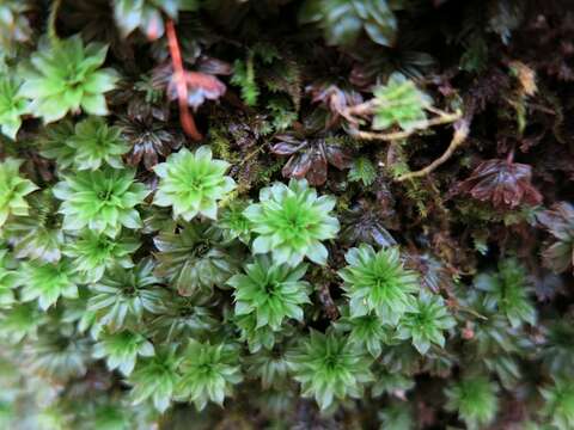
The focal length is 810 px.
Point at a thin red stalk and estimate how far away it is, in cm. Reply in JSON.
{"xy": [181, 84], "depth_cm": 9.9}
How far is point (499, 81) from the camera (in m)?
0.103
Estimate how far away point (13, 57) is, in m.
0.107
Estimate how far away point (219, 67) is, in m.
0.101
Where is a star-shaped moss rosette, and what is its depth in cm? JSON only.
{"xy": [67, 79], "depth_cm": 10.2}
